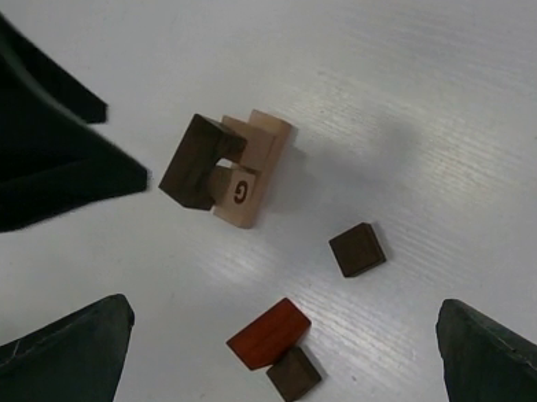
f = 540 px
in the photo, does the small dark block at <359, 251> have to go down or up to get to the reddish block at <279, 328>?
Down.
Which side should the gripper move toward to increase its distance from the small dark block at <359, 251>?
Left.
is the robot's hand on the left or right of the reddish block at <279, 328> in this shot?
Right.
